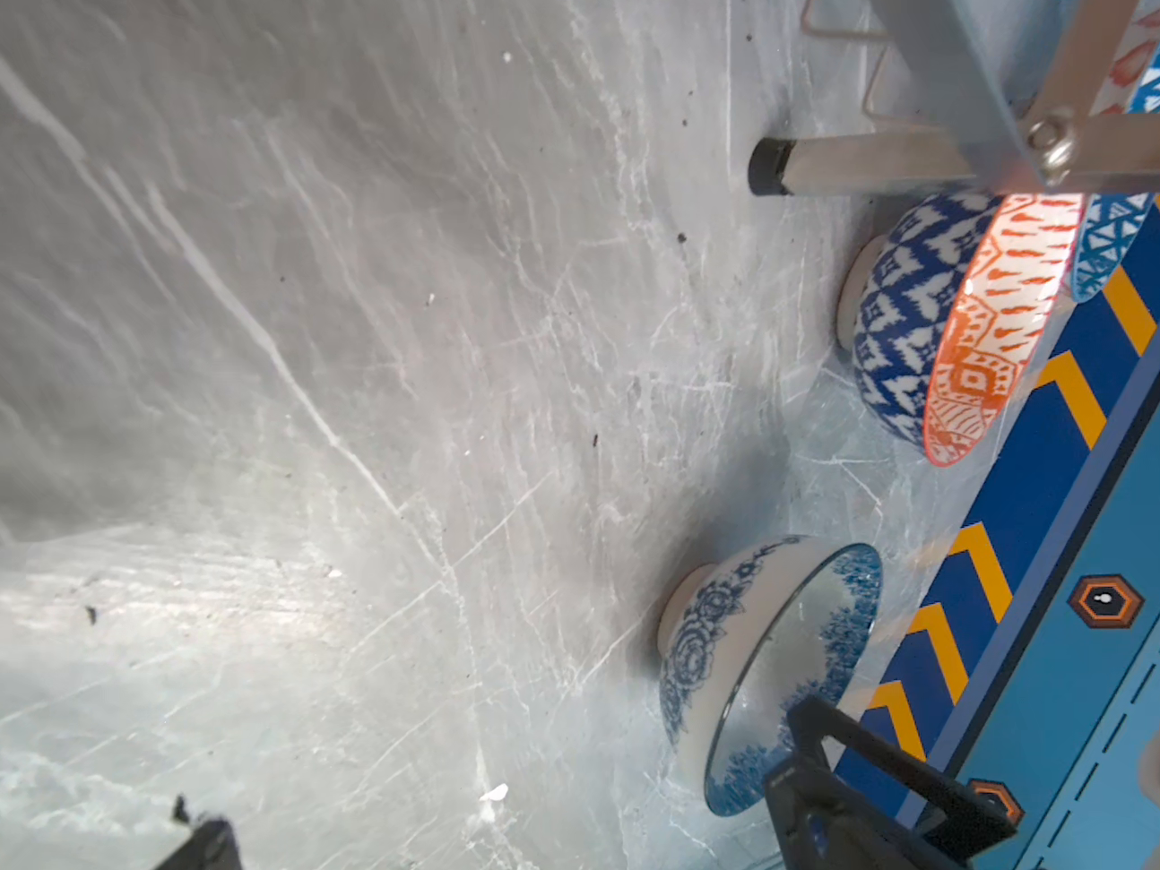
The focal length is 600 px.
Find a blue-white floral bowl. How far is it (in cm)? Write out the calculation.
Pixel: (768, 621)
Opposite edges: (675, 747), (839, 543)
Size in pixels = √((839 − 675)² + (747 − 543)²) = 262 px
Physical size ≈ 9.4 cm
Distance = focal length × physical size / size in pixels = 600 × 9.4 / 262 = 21.5 cm
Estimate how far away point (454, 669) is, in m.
0.20
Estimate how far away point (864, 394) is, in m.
0.26
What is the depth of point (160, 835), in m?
0.15
